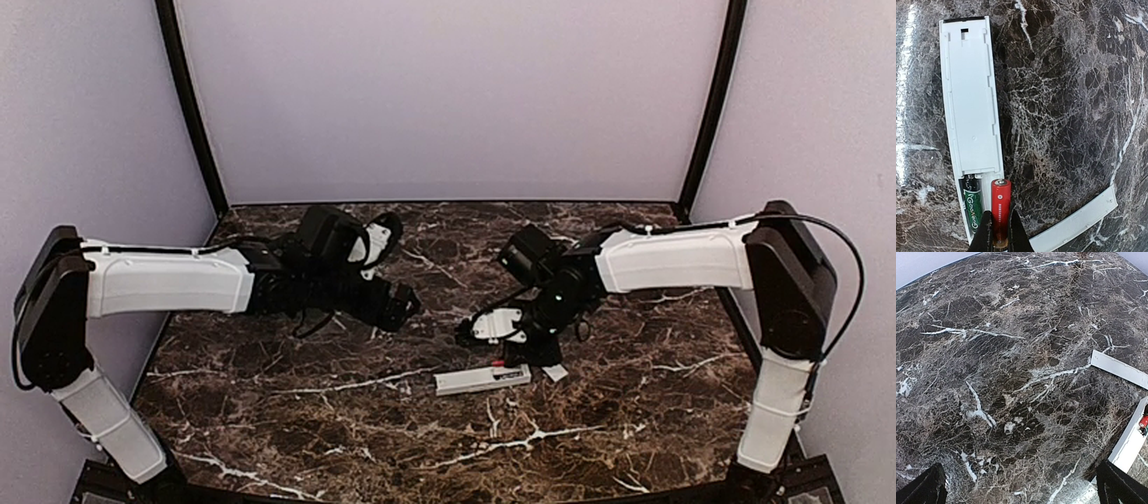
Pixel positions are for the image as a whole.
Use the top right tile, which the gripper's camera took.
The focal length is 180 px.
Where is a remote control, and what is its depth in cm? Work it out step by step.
Position in the image: (970, 94)
Edges: (947, 132), (999, 127)
Span in pixels = sqrt((999 - 947)^2 + (132 - 127)^2) = 52 px
True span: about 2.8 cm
Depth = focal length * true span / span in pixels = 180 * 2.8 / 52 = 9.7 cm
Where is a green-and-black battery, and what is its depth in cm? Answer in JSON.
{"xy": [971, 202], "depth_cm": 10.1}
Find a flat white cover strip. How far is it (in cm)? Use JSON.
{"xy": [1077, 220], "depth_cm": 13.5}
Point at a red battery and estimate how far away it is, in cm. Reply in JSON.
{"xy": [1000, 193], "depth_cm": 8.4}
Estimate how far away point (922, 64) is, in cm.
11.1
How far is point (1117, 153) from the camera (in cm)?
13.6
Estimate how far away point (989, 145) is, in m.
0.10
